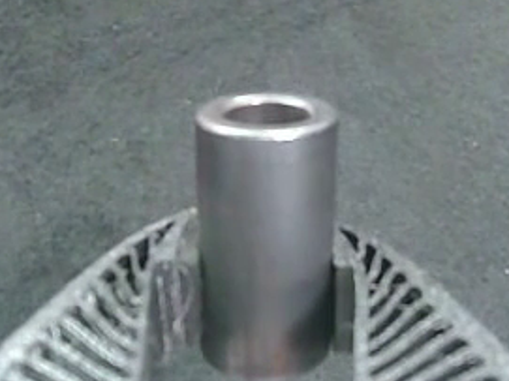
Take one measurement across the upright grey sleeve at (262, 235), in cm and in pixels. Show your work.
True span ≈ 1.8 cm
Edges: (200, 235), (335, 235)
Apparent span = 335 − 200 = 135 px
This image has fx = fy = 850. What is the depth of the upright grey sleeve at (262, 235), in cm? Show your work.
Depth = focal length × true span / apparent span = 850 × 1.8 / 135 = 11.3 cm
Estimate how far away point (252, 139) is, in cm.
10.7
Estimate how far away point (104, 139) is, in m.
0.21
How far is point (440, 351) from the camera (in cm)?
9.8
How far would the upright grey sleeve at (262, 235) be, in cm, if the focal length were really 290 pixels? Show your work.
Depth = focal length × true span / apparent span = 290 × 1.8 / 135 = 3.9 cm
